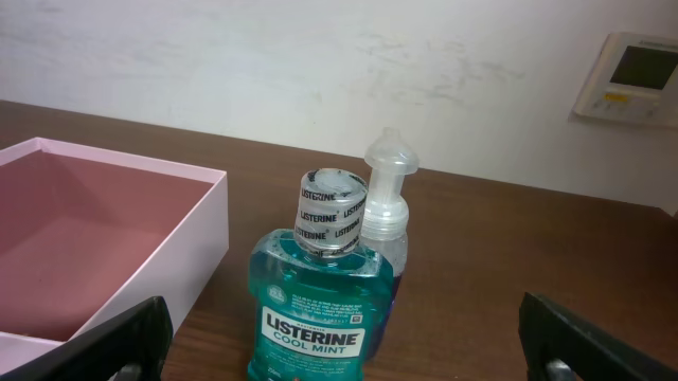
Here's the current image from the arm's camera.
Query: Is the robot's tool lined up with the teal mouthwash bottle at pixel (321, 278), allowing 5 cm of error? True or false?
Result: True
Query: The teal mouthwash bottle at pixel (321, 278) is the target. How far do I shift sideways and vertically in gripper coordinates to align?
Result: Move 0.7 cm left and 3.4 cm down.
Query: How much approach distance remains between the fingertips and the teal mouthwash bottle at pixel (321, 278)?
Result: The teal mouthwash bottle at pixel (321, 278): 5.7 cm.
